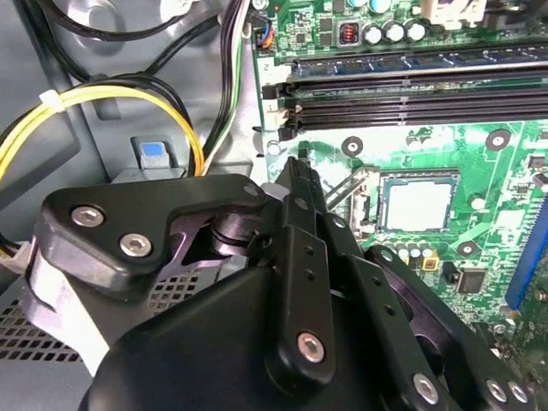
Operator: How far do you reckon the surface at (214, 338) is from the surface at (112, 92) in cm? Spell it out.
Robot: ten centimetres
Operator: the surface at (94, 341) further from lens than the surface at (112, 92)
True or false?
Robot: false
Operator: Estimate how far the surface at (509, 54) lies from the surface at (413, 80) in the physical scene. (Unit: cm) Spell it out.
Robot: four centimetres
Operator: For this photo, is the surface at (288, 75) or the surface at (214, 338) closer to the camera?
Robot: the surface at (214, 338)
Operator: Of the surface at (149, 235) and the surface at (413, 80), which lies nearer to the camera?
Robot: the surface at (149, 235)
Operator: Please report the distance between the lens and the surface at (509, 54). (Unit: cm) Spell it out.
Robot: fourteen centimetres
Operator: How far does the surface at (288, 75) sit from the surface at (94, 341) in cm? Spell it out.
Robot: twelve centimetres
